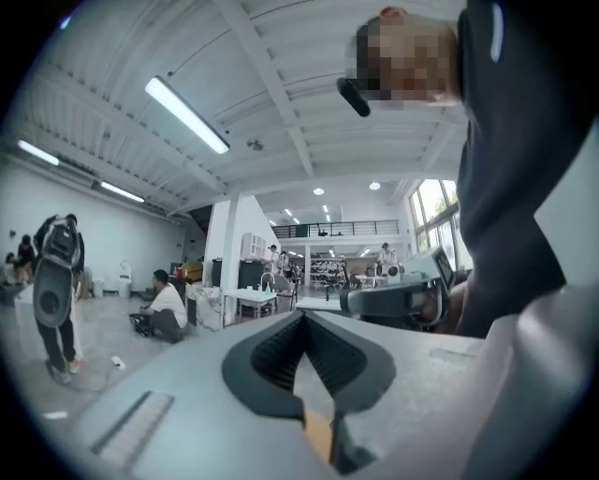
What's the depth of point (x=355, y=141) in this frame?
1) 1.68 m 2) 1.19 m
=> 1) 1.68 m
What's the depth of point (x=294, y=232) in this frame?
1) 3.96 m 2) 1.80 m 3) 2.67 m 4) 5.87 m
=> 4) 5.87 m
What's the depth of point (x=215, y=276) in this frame?
1) 1.36 m 2) 2.65 m
=> 2) 2.65 m
What's the depth of point (x=257, y=241) in this frame?
1) 2.66 m 2) 7.28 m 3) 4.40 m
=> 3) 4.40 m
What's the depth of point (x=196, y=288) in this frame?
1) 4.04 m 2) 1.93 m
=> 2) 1.93 m
